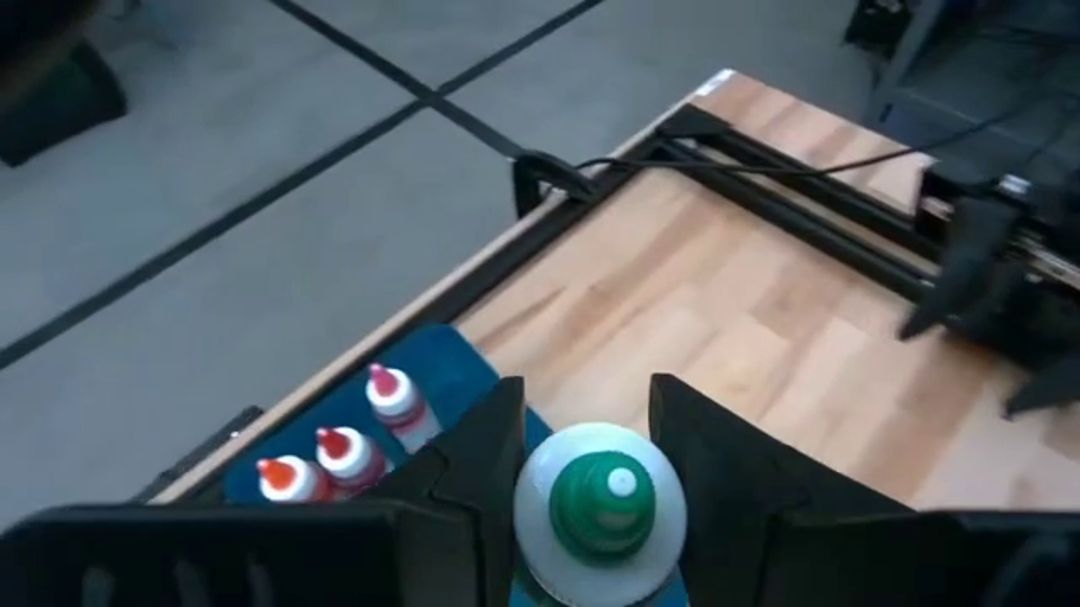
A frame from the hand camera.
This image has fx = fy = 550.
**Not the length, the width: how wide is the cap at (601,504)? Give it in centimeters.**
about 1.5 centimeters

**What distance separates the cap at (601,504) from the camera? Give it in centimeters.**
about 7.5 centimeters

